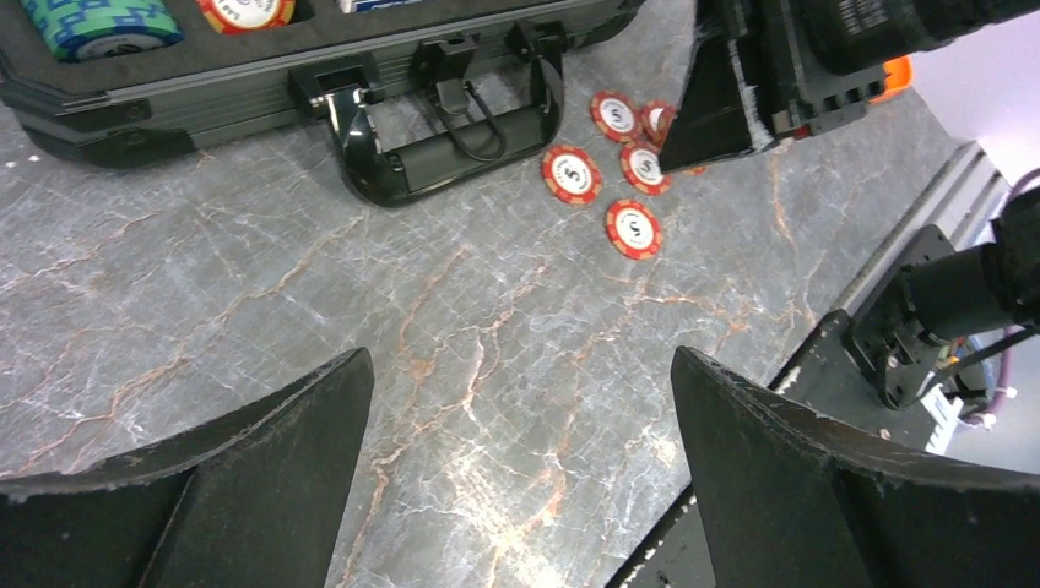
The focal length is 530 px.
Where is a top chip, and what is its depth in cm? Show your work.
Position in the image: (616, 116)
Opposite edges: (599, 92), (631, 140)
Apparent size = sqrt((631 - 599)^2 + (140 - 92)^2) = 58 px
Actual size ≈ 3.9 cm
Distance from the camera = focal length * actual size / apparent size = 530 * 3.9 / 58 = 35.6 cm
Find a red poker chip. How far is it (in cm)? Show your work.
Position in the image: (633, 227)
Opposite edges: (610, 207), (656, 252)
Apparent size = sqrt((656 - 610)^2 + (252 - 207)^2) = 64 px
Actual size ≈ 4.0 cm
Distance from the camera = focal length * actual size / apparent size = 530 * 4.0 / 64 = 33.1 cm
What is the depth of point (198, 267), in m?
0.22
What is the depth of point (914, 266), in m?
0.42
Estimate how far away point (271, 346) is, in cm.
22.2
